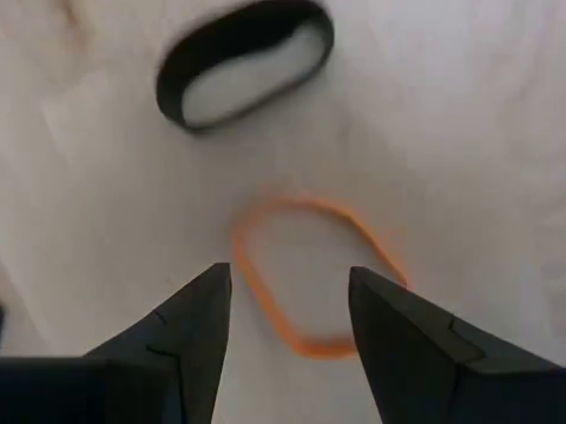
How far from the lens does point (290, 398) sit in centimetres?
14.9

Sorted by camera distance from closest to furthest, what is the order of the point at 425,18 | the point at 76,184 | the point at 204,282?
the point at 204,282
the point at 425,18
the point at 76,184

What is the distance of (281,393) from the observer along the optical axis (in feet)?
0.487

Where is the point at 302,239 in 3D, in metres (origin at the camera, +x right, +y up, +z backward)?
(0.006, -0.010, -0.132)

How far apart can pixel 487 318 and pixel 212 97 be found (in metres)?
0.117

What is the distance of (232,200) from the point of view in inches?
5.15

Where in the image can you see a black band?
(245,59)

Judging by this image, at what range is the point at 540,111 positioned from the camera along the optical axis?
4.54 inches

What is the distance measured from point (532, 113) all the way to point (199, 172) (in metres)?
0.103

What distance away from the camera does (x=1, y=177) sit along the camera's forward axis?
0.137 meters

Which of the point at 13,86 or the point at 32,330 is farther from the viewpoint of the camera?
the point at 32,330

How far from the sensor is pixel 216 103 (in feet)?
0.403

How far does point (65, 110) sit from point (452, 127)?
12.7 centimetres

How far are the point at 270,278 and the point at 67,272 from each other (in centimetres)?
8.1

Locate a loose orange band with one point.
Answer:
(274,293)

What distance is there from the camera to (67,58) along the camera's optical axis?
12.4 centimetres

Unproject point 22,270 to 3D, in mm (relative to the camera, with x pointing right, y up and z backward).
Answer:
(-105, -24, -146)

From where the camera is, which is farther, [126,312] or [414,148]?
[126,312]

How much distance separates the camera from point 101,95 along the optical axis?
12.6 cm
